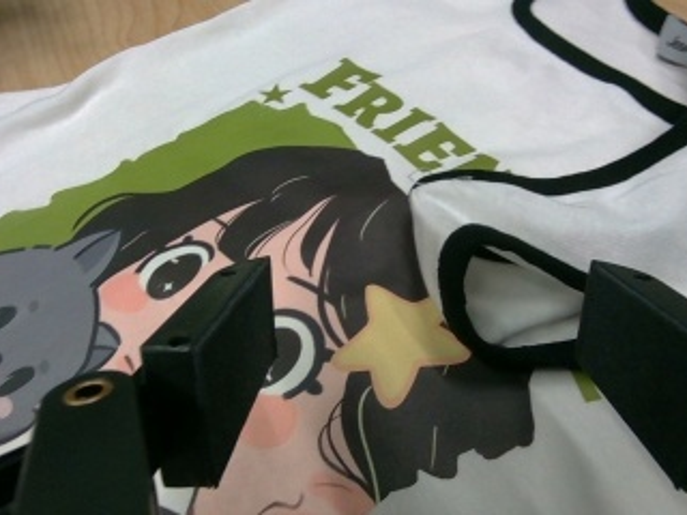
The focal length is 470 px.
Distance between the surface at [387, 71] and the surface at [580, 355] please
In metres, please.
The distance is about 0.151 metres.
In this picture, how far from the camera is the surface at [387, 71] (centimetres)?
Approximately 20.6 centimetres.
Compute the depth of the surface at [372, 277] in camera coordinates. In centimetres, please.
Roughly 14.1 centimetres.
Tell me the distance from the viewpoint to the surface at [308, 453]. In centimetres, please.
I'd say 11.3 centimetres.
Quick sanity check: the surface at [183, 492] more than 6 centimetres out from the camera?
yes
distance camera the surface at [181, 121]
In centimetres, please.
Close to 20.2 centimetres.
